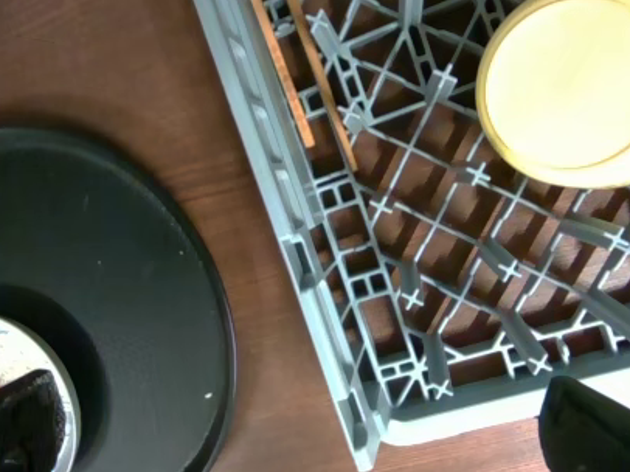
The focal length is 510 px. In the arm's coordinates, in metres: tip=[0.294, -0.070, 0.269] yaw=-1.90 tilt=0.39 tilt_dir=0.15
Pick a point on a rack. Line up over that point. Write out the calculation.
Rack: at (292, 235)
Where the gripper would land: (370, 235)
Offset right in the picture ~ -0.038 m
Offset up in the picture ~ 0.009 m
Picture right, in the arm's axes = (cos(yaw), sin(yaw)) = (cos(-1.90), sin(-1.90)) = (-0.323, -0.946)
Picture up, in the arm's axes = (-sin(yaw), cos(yaw)) = (0.946, -0.323)
Move = offset right * picture right + offset up * picture up = -0.038 * (-0.323, -0.946) + 0.009 * (0.946, -0.323) = (0.021, 0.033) m
New position = tip + move = (0.294, -0.070) + (0.021, 0.033) = (0.315, -0.037) m
Length of the move = sqrt(0.021**2 + 0.033**2) = 0.039 m
Lined up already (within 0.02 m)? 0.039 >= 0.02, so no
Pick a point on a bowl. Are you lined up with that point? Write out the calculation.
Bowl: at (605, 70)
Where the gripper would land: (370, 235)
Offset right in the picture ~ 0.112 m
Offset up in the picture ~ 0.091 m
Picture right, in the arm's axes = (cos(yaw), sin(yaw)) = (cos(-1.90), sin(-1.90)) = (-0.323, -0.946)
Picture up, in the arm's axes = (-sin(yaw), cos(yaw)) = (0.946, -0.323)
Move = offset right * picture right + offset up * picture up = 0.112 * (-0.323, -0.946) + 0.091 * (0.946, -0.323) = (0.050, -0.135) m
New position = tip + move = (0.294, -0.070) + (0.050, -0.135) = (0.344, -0.205) m
Length of the move = sqrt(0.050**2 + (-0.135)**2) = 0.144 m
Lined up (within 0.02 m)? 0.144 >= 0.02, so no
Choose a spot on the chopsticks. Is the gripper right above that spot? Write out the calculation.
Chopsticks: at (315, 61)
Where the gripper would land: (370, 235)
Offset right in the picture ~ -0.039 m
Offset up in the picture ~ 0.119 m
Picture right, in the arm's axes = (cos(yaw), sin(yaw)) = (cos(-1.90), sin(-1.90)) = (-0.323, -0.946)
Picture up, in the arm's axes = (-sin(yaw), cos(yaw)) = (0.946, -0.323)
Move = offset right * picture right + offset up * picture up = -0.039 * (-0.323, -0.946) + 0.119 * (0.946, -0.323) = (0.125, -0.002) m
New position = tip + move = (0.294, -0.070) + (0.125, -0.002) = (0.419, -0.072) m
Length of the move = sqrt(0.125**2 + (-0.002)**2) = 0.125 m
Lined up (within 0.02 m)? 0.125 >= 0.02, so no
